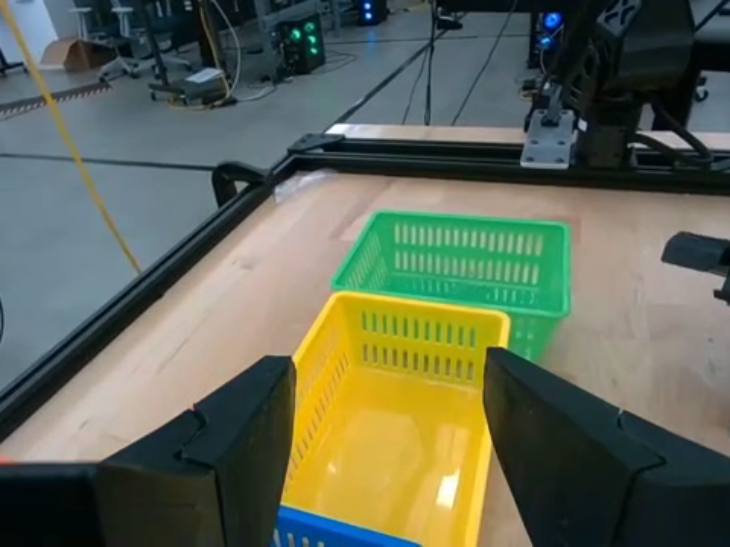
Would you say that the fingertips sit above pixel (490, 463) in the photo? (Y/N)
Y
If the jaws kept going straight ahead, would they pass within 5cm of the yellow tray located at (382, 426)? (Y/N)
N
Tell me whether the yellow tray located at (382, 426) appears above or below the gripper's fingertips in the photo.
below
